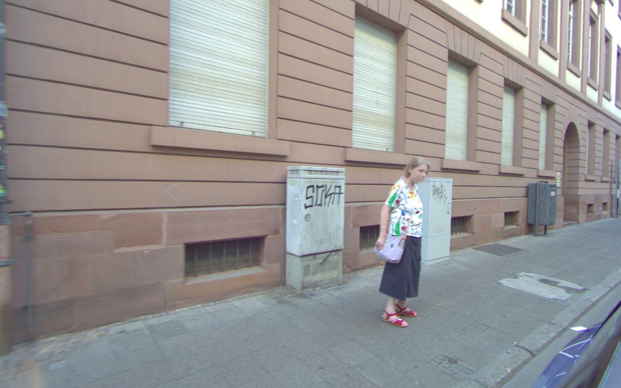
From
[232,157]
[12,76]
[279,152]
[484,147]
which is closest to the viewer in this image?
[12,76]

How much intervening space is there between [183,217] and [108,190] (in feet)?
2.41

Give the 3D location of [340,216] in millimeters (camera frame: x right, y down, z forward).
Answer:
(402, 286, 4442)

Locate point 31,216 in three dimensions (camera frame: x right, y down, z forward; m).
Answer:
(-2.31, 0.18, 2.68)

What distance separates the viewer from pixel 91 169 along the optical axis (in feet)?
9.72

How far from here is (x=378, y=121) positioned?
5729 mm

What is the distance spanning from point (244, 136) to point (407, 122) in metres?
3.30

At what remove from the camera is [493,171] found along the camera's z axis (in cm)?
804

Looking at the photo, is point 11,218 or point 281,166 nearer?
point 11,218

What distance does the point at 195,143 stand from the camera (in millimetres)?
3502

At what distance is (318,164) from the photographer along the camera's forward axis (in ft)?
15.2

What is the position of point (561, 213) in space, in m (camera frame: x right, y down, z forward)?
(8.45, 0.63, 11.16)

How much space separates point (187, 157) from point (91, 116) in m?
0.92

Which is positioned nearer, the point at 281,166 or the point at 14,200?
the point at 14,200

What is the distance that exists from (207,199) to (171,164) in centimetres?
54

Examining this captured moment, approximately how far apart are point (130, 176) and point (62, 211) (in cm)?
62

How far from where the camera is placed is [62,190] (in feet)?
9.33

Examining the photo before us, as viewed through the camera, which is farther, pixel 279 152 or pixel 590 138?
pixel 590 138

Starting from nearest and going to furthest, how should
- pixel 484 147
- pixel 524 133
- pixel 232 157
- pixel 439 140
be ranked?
pixel 232 157, pixel 439 140, pixel 484 147, pixel 524 133

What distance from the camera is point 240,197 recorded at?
12.9 ft

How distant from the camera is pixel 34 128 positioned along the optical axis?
271 centimetres

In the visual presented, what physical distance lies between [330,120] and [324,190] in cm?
114

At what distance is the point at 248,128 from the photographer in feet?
13.8
